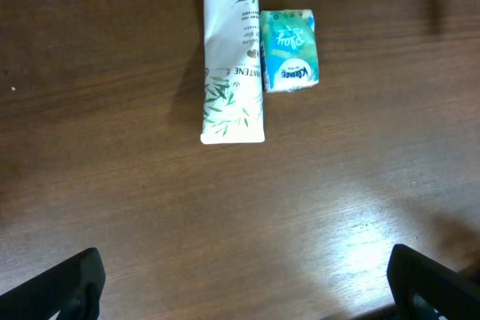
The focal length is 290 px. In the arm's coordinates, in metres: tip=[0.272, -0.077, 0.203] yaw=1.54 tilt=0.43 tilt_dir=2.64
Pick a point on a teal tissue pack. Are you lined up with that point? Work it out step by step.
Teal tissue pack: at (289, 54)
Where the gripper would land: (206, 176)
Error right in the picture ≈ 0.079 m
Error up in the picture ≈ 0.122 m
Picture right, in the arm's axes = (cos(yaw), sin(yaw)) = (cos(1.54), sin(1.54)) = (0.031, 1.000)
Picture up, in the arm's axes = (-sin(yaw), cos(yaw)) = (-1.000, 0.031)
Move = error right · picture right + error up · picture up = 0.079 · (0.031, 1.000) + 0.122 · (-1.000, 0.031) = (-0.120, 0.083) m
Target = tip + move = (0.272, -0.077) + (-0.120, 0.083) = (0.152, 0.006) m
Length of the move = √((-0.120)² + 0.083²) = 0.146 m
Lined up (within 0.02 m)? 0.146 ≥ 0.02, so no
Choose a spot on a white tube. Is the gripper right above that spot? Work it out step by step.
White tube: at (234, 87)
Where the gripper would land: (206, 176)
Error right in the picture ≈ 0.023 m
Error up in the picture ≈ 0.087 m
Picture right, in the arm's axes = (cos(yaw), sin(yaw)) = (cos(1.54), sin(1.54)) = (0.031, 1.000)
Picture up, in the arm's axes = (-sin(yaw), cos(yaw)) = (-1.000, 0.031)
Move = error right · picture right + error up · picture up = 0.023 · (0.031, 1.000) + 0.087 · (-1.000, 0.031) = (-0.086, 0.026) m
Target = tip + move = (0.272, -0.077) + (-0.086, 0.026) = (0.186, -0.051) m
Length of the move = √((-0.086)² + 0.026²) = 0.090 m
Lined up (within 0.02 m)? 0.090 ≥ 0.02, so no
